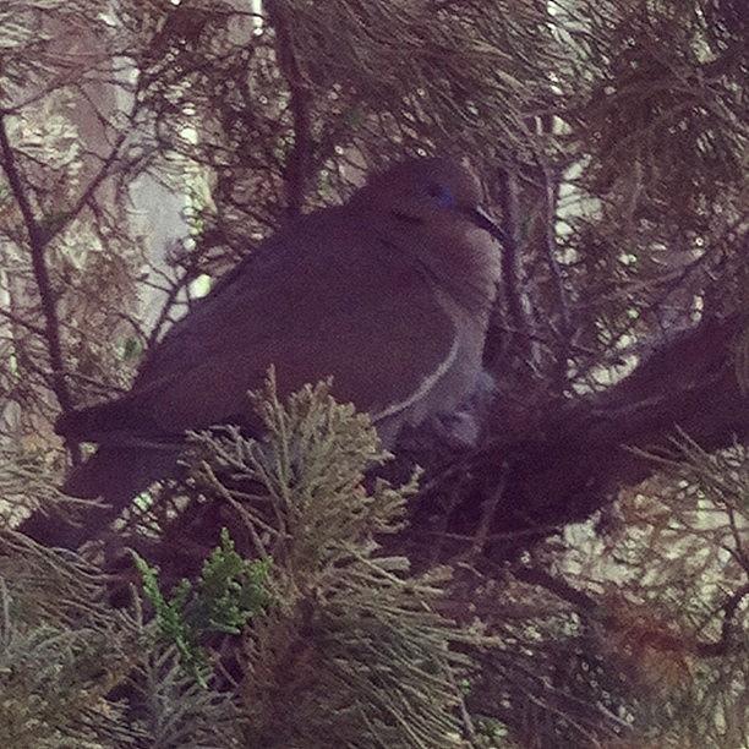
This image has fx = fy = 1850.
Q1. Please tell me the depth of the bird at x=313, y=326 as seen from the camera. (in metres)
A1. 0.810 metres

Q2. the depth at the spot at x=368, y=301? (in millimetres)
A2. 834 millimetres

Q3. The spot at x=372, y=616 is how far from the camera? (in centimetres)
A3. 57.1 centimetres

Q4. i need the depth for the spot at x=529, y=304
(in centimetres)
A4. 83.9 centimetres

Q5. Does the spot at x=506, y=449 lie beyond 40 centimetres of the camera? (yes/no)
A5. yes

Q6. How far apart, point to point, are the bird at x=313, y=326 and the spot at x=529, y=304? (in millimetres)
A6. 102 millimetres

